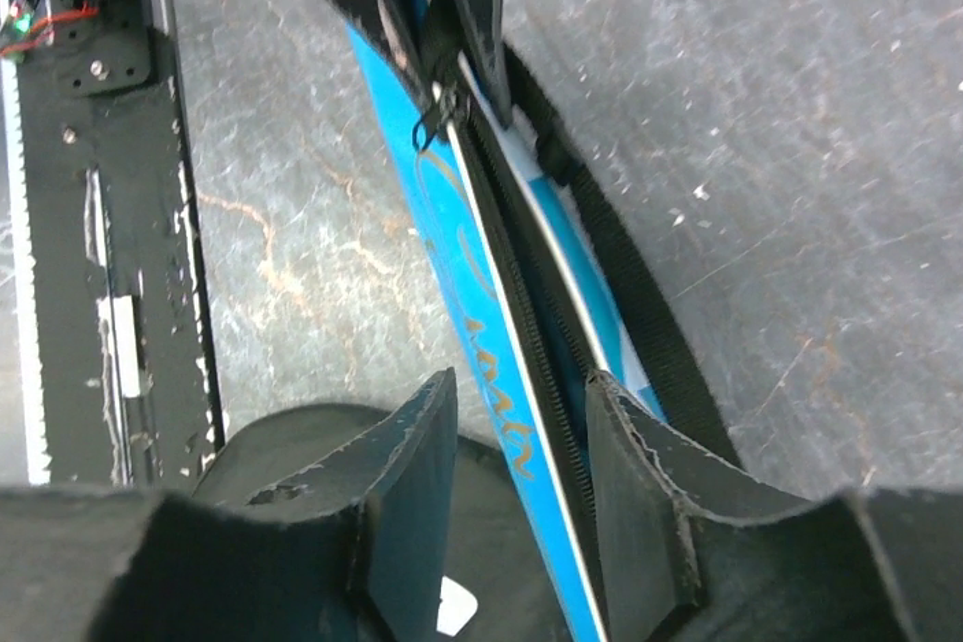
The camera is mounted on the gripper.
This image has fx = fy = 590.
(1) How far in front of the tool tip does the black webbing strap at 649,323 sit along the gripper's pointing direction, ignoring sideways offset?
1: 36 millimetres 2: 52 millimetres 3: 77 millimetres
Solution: 1
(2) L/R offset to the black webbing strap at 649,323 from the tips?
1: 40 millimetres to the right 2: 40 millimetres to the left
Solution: 1
